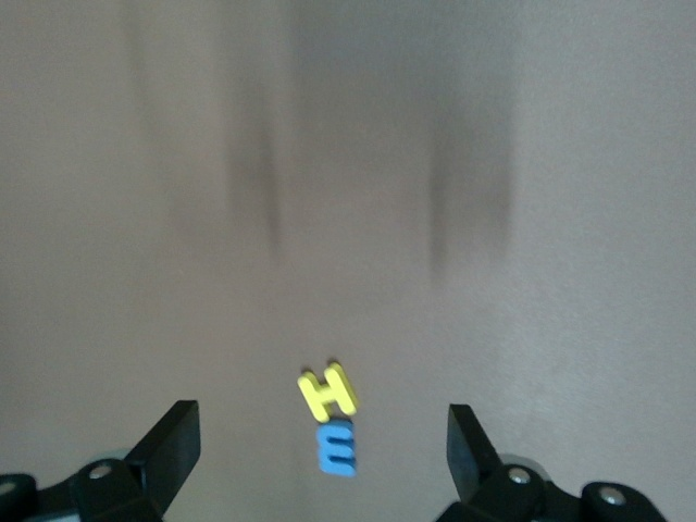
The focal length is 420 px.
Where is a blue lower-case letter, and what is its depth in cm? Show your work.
Position in the image: (334, 435)
Edge pixels: (318, 449), (353, 447)
Size in pixels = √((353 - 318)² + (449 - 447)²) = 35 px
True size ≈ 2.3 cm
Depth = focal length · true size / size in pixels = 420 · 2.3 / 35 = 27.6 cm
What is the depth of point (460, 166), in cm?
22.1
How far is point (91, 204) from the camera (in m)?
0.295
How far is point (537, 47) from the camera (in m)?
0.199
